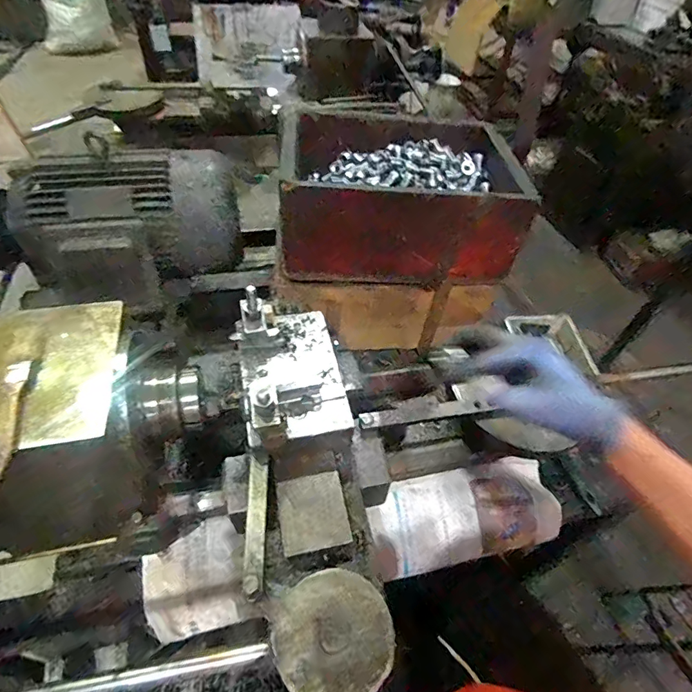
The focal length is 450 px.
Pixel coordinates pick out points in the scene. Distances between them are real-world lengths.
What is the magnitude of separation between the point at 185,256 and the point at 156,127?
0.769 metres

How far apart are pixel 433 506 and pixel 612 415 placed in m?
0.306

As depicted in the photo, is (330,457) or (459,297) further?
(459,297)

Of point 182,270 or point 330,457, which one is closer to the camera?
point 330,457

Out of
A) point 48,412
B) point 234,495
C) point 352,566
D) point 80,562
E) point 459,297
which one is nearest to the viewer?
point 48,412

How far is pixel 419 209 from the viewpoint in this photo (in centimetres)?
59.1

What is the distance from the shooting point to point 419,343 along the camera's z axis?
2.583ft

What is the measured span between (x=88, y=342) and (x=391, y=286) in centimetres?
42.8

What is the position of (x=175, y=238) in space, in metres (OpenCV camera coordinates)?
(-0.247, -0.157, 0.647)

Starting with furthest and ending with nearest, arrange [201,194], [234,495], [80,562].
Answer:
[201,194], [80,562], [234,495]

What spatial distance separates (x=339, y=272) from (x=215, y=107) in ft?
2.542

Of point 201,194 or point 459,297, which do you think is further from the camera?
point 459,297

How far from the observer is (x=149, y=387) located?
1.442 ft

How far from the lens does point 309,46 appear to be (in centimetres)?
113.8

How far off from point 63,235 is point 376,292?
436 millimetres

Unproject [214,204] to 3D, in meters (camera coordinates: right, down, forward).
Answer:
(-0.195, -0.211, 0.660)

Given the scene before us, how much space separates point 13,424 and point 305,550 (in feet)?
0.898

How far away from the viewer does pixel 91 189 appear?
0.606m

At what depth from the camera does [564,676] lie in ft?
2.009

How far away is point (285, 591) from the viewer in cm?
40.9

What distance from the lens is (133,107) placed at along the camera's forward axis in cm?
117.7

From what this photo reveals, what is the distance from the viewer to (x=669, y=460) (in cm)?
36.4

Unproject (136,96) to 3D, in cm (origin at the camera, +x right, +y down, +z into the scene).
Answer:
(-55.2, -65.9, 116.3)
